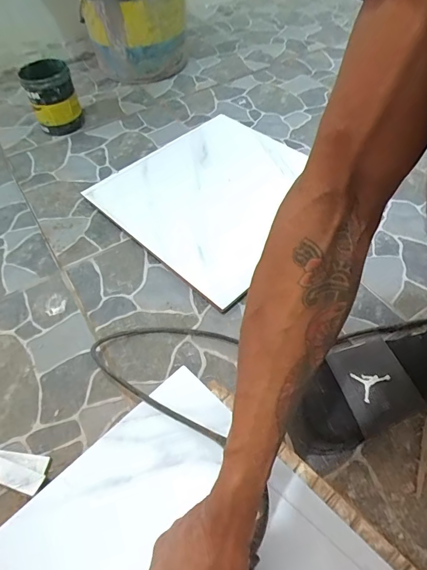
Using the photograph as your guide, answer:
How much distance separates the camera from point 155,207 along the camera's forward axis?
2.469 ft

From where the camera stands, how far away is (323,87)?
39.70 inches

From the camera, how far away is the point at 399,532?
1.339 ft

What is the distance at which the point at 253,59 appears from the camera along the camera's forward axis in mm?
1149

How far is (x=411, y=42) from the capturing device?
0.187 meters

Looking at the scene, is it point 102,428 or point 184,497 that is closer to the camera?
point 184,497

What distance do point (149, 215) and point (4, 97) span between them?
2.207 ft

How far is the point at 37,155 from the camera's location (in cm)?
88.3

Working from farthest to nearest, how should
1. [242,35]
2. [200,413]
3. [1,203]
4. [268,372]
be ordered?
[242,35]
[1,203]
[200,413]
[268,372]

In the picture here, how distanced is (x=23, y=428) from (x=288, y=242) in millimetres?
434

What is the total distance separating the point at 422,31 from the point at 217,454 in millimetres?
410

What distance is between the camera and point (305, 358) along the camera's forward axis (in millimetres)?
285

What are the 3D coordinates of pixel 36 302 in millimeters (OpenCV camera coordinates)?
(-288, 29, 617)

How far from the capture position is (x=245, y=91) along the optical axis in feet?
3.318

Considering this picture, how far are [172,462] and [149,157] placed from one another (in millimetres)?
621

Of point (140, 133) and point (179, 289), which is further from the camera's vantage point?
point (140, 133)

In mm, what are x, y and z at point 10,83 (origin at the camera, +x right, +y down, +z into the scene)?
(-582, -579, 1087)

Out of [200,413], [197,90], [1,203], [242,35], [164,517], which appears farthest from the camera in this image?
[242,35]

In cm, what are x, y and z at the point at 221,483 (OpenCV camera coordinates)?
(0.6, 15.4, 29.4)

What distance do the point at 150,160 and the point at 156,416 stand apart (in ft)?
1.798

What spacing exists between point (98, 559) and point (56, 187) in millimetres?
682

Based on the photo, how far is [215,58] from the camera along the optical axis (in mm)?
1155

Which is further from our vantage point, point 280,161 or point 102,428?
point 280,161
